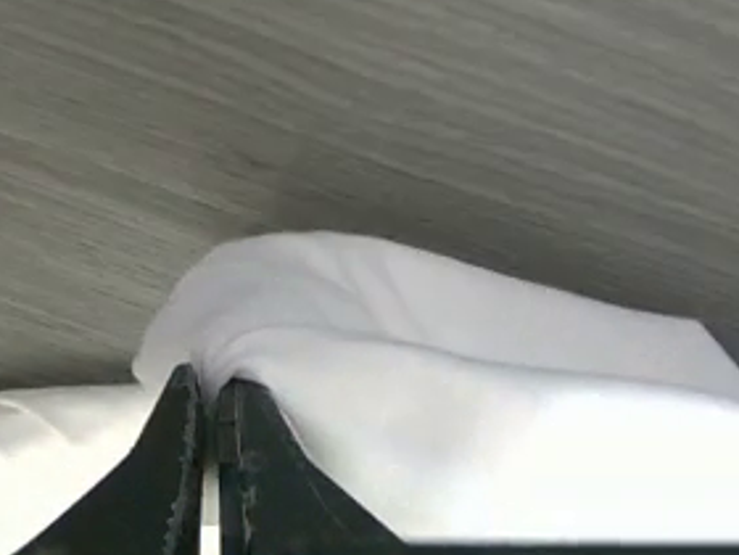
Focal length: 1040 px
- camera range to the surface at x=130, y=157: 26 cm
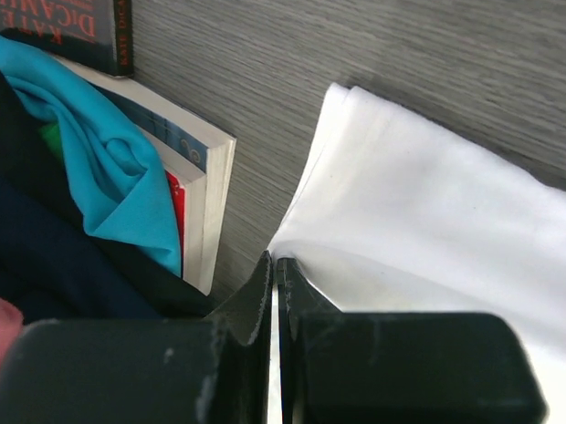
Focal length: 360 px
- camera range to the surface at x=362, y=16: 15 cm
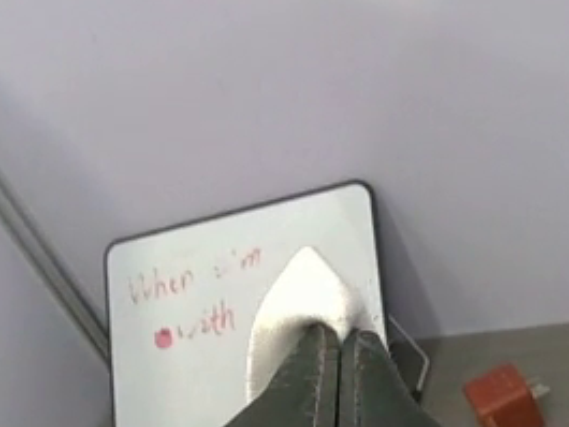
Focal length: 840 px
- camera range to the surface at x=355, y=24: 83 cm
